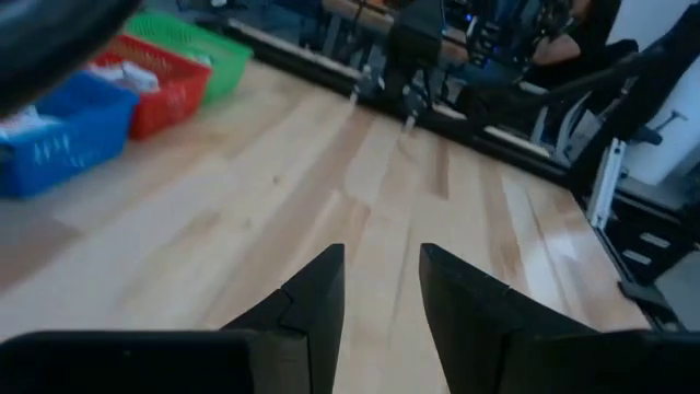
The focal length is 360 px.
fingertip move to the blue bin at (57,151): left 8.6 inches; up 0.1 inches; forward 5.7 inches
